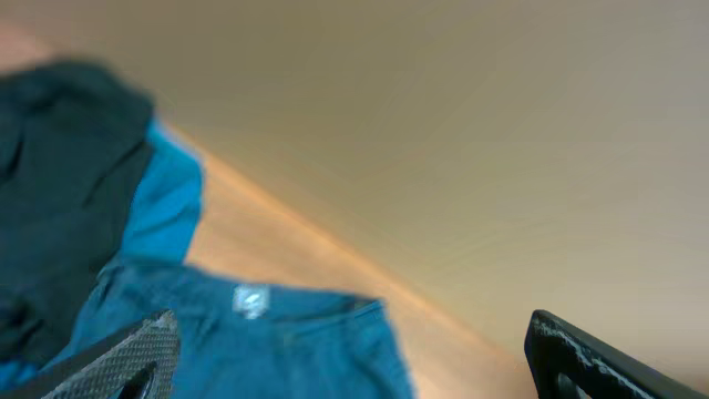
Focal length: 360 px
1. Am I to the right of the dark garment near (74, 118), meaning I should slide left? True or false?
True
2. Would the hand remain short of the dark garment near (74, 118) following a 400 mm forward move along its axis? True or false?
False
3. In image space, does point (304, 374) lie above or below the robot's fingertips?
Below
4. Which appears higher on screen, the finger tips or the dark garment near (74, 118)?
The dark garment near (74, 118)
